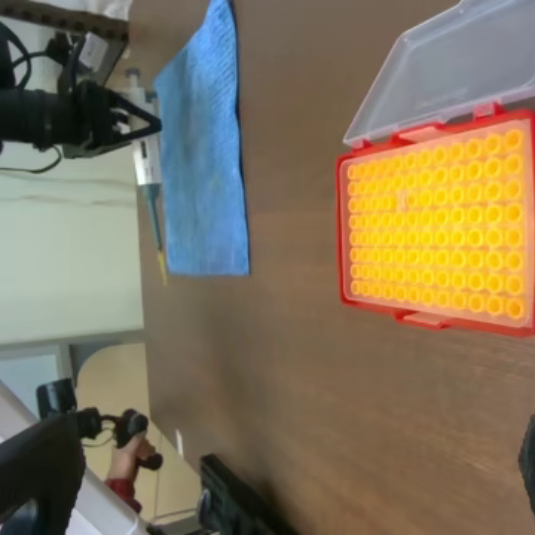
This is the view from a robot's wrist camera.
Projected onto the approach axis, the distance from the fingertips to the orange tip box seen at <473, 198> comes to 12.0 cm.
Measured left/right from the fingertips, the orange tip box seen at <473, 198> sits 6.9 cm right.
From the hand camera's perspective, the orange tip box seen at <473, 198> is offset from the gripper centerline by 0.5 cm up.
